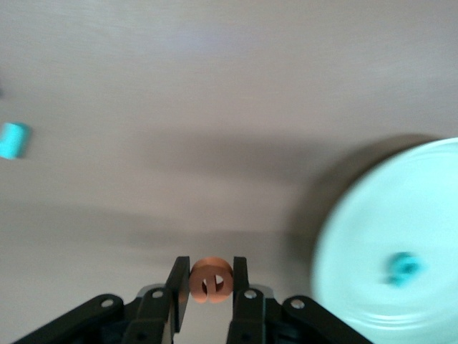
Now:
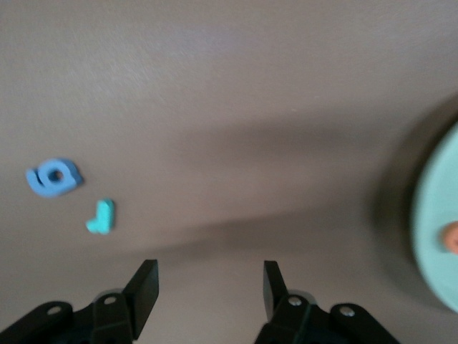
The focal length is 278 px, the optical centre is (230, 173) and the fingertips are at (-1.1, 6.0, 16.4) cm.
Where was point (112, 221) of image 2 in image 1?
[21, 150]
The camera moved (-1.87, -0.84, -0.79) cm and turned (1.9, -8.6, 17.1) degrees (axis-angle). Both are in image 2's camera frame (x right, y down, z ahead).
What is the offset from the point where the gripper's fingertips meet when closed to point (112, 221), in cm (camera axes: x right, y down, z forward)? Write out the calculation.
Match in image 1: (21, 150)
Lens distortion: small
With the camera's turn undone = (21, 150) rotated by (-1.9, 8.6, -17.1) degrees = (83, 212)
Shift in x = 83 - 112 = -29 px
Pixels from centre = 83 - 230 = -147 px
Depth = (focal length · move right - pixels from centre · move ahead) / shift = (278 · (-1.87) - (-147) · (-0.79)) / (-29) = (-519.86 - 116.13) / (-29) = -635.99 / (-29) = 21.9 cm
Right of the camera ≈ -9.4 cm
Down from the camera ≈ 3.9 cm
Offset = (right, down, depth) - fingertips = (-9.4, 3.9, 21.9) - (-1.1, 6.0, 16.4) = (-8.3, -2.1, 5.5) cm
If I closed now, would that point be between the fingertips? no
